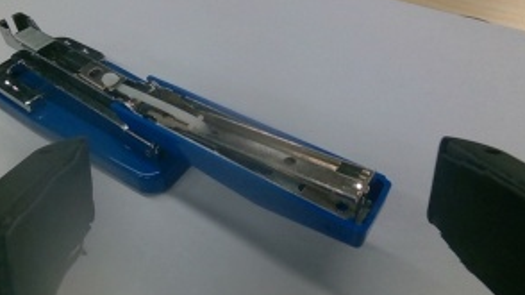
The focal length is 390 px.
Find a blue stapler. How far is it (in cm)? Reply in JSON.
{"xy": [158, 131], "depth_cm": 15.7}
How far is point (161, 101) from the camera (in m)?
0.167
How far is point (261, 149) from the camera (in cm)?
14.0
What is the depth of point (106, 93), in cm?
17.7
